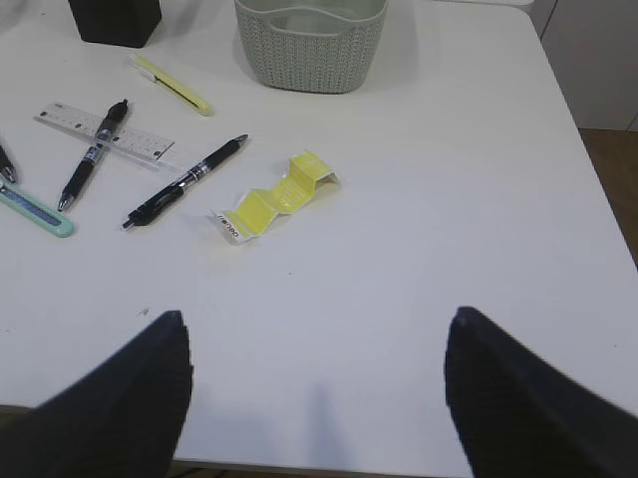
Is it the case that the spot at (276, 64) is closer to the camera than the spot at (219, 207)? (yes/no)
No

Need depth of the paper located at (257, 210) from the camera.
16.5 inches

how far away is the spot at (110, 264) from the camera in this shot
15.3 inches

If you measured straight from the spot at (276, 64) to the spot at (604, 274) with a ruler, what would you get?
14.2 inches

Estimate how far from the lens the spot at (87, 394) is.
3.2 inches

